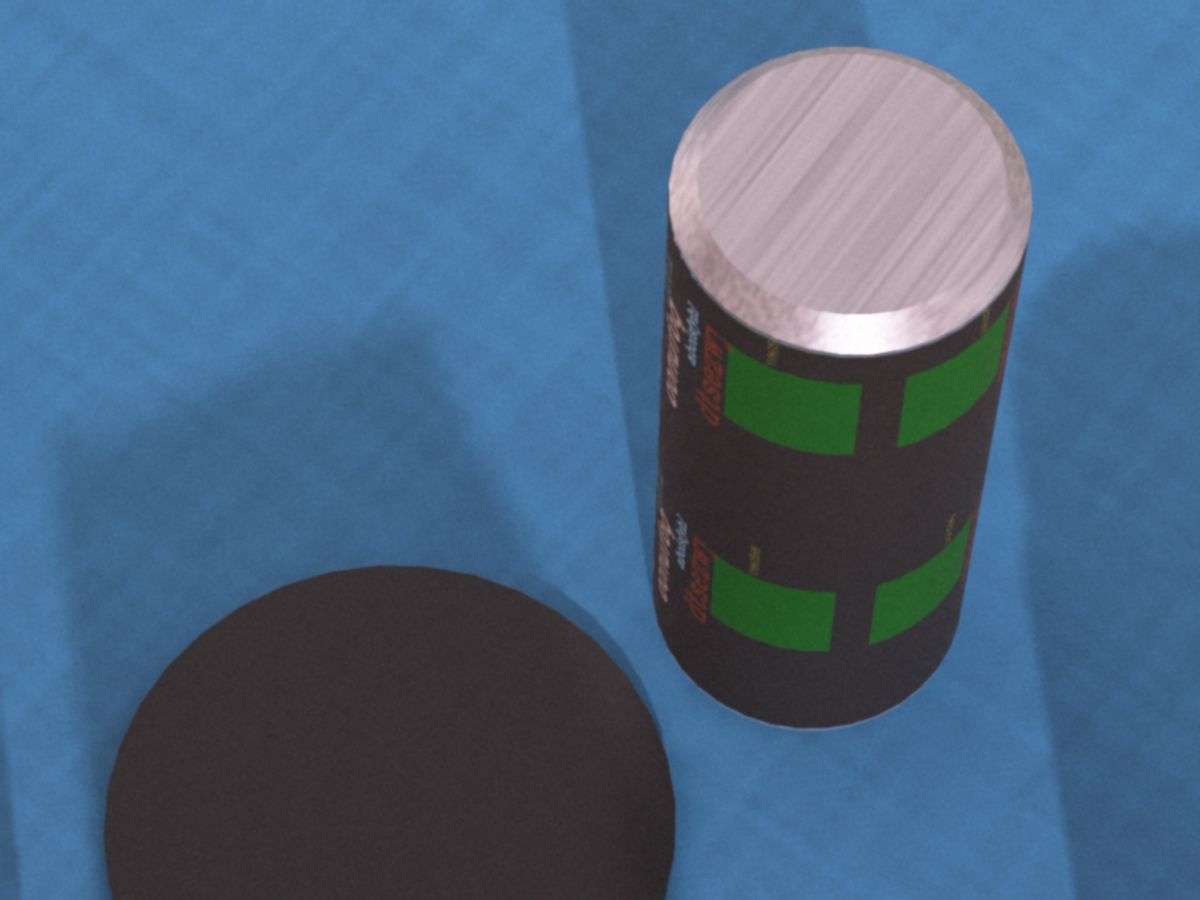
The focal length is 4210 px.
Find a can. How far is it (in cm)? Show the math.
Location: (830, 379)
Edge pixels: (661, 358), (995, 418)
Apparent size = sqrt((995 - 661)^2 + (418 - 358)^2) = 339 px
Actual size: about 5.2 cm
Distance = focal length * actual size / apparent size = 4210 * 5.2 / 339 = 64.6 cm
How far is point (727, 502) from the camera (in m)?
0.652
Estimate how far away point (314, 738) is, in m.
0.710
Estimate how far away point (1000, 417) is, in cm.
74.5
